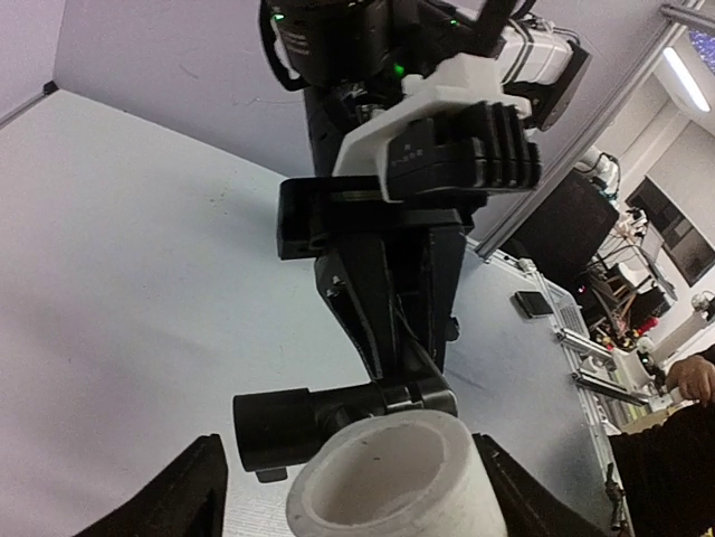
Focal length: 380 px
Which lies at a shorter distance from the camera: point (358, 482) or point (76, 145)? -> Point (358, 482)
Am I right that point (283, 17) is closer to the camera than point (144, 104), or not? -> Yes
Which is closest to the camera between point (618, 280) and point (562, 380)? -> Point (562, 380)
